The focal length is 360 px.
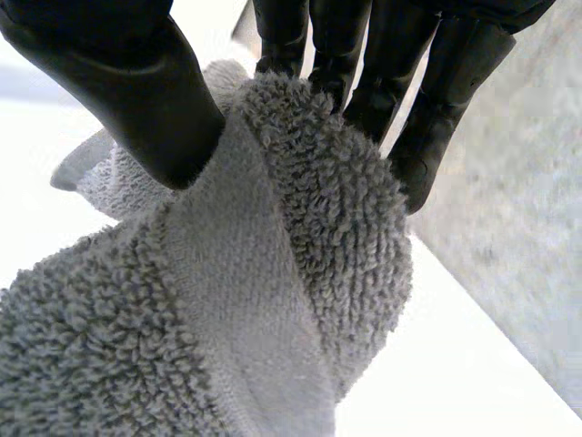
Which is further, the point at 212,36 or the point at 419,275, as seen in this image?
the point at 212,36

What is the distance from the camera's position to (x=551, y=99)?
0.527 meters

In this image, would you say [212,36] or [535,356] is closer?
[535,356]

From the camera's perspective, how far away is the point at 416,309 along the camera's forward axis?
540 mm

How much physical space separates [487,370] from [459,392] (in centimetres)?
8.8

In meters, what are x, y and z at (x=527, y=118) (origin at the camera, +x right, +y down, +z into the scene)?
(0.371, -0.149, 0.548)

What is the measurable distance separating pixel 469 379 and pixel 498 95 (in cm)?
43.5

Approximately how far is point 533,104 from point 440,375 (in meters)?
0.424

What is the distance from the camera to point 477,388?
0.486 metres

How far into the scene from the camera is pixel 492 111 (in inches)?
22.72

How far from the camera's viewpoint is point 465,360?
0.513 meters

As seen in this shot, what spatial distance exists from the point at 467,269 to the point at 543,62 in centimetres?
34.6

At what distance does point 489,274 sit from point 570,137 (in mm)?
244

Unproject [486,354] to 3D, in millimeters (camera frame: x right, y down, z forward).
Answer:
(304, 213, 544)

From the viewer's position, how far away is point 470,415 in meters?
0.444

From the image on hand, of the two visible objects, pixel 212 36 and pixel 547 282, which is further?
pixel 212 36

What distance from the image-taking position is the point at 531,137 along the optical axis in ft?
1.797

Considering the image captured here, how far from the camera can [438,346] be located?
508 millimetres

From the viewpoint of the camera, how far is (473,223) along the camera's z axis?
2.024 ft

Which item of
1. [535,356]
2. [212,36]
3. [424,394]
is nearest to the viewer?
[424,394]

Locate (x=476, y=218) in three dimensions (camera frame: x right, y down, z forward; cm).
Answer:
(32.4, 0.6, 61.3)

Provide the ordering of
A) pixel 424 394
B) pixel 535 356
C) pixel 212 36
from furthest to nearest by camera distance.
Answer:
pixel 212 36 → pixel 535 356 → pixel 424 394

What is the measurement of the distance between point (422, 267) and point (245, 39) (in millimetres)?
685
